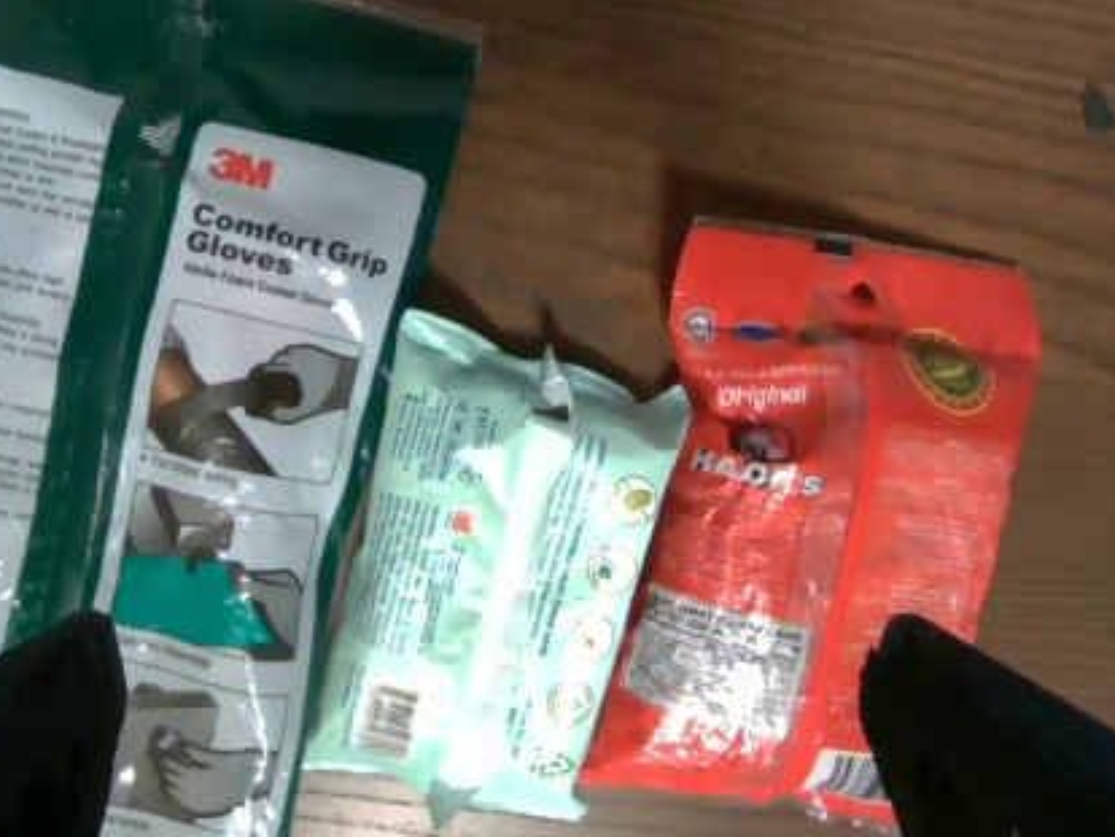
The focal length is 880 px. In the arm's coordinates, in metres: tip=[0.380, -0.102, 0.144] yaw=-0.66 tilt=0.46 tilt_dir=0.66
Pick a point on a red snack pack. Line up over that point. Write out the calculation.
Red snack pack: at (855, 343)
Where the gripper would land: (422, 479)
Offset right in the picture ~ 0.114 m
Offset up in the picture ~ 0.036 m
Picture right, in the arm's axes = (cos(yaw), sin(yaw)) = (cos(-0.66), sin(-0.66)) = (0.790, -0.613)
Picture up, in the arm's axes = (-sin(yaw), cos(yaw)) = (0.613, 0.790)
Move = offset right * picture right + offset up * picture up = 0.114 * (0.790, -0.613) + 0.036 * (0.613, 0.790) = (0.112, -0.041) m
Target = tip + move = (0.380, -0.102) + (0.112, -0.041) = (0.492, -0.143) m
Distance to move = sqrt(0.112**2 + (-0.041)**2) = 0.119 m
Lined up before moving (within 0.02 m)? 0.119 >= 0.02, so no
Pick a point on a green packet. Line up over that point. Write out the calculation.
Green packet: at (526, 456)
Where the gripper would land: (422, 479)
Offset right in the picture ~ 0.026 m
Offset up in the picture ~ 0.006 m
Picture right, in the arm's axes = (cos(yaw), sin(yaw)) = (cos(-0.66), sin(-0.66)) = (0.790, -0.613)
Picture up, in the arm's axes = (-sin(yaw), cos(yaw)) = (0.613, 0.790)
Move = offset right * picture right + offset up * picture up = 0.026 * (0.790, -0.613) + 0.006 * (0.613, 0.790) = (0.024, -0.011) m
Target = tip + move = (0.380, -0.102) + (0.024, -0.011) = (0.404, -0.113) m
Distance to move = sqrt(0.024**2 + (-0.011)**2) = 0.026 m
Lined up before moving (within 0.02 m)? 0.026 >= 0.02, so no
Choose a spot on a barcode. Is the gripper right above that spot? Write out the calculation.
Barcode: at (389, 714)
Where the gripper would land: (422, 479)
Offset right in the picture ~ -0.009 m
Offset up in the picture ~ -0.062 m
Picture right, in the arm's axes = (cos(yaw), sin(yaw)) = (cos(-0.66), sin(-0.66)) = (0.790, -0.613)
Picture up, in the arm's axes = (-sin(yaw), cos(yaw)) = (0.613, 0.790)
Move = offset right * picture right + offset up * picture up = -0.009 * (0.790, -0.613) + (-0.062) * (0.613, 0.790) = (-0.045, -0.043) m
Target = tip + move = (0.380, -0.102) + (-0.045, -0.043) = (0.335, -0.145) m
Distance to move = sqrt((-0.045)**2 + (-0.043)**2) = 0.062 m
Lined up (within 0.02 m)? 0.062 >= 0.02, so no
